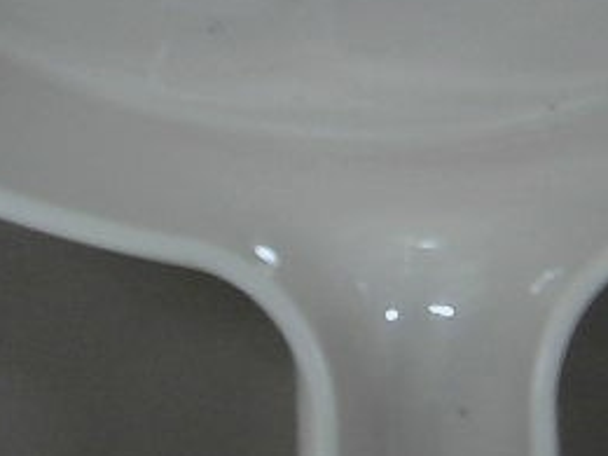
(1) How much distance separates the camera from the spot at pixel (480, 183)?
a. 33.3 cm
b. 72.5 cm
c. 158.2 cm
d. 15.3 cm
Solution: d. 15.3 cm
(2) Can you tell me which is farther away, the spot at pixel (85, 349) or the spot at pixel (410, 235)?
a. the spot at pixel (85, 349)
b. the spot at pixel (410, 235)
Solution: a. the spot at pixel (85, 349)
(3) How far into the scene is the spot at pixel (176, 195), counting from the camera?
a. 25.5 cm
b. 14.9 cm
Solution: b. 14.9 cm
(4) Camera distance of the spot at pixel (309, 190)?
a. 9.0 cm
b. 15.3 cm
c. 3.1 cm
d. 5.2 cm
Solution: b. 15.3 cm
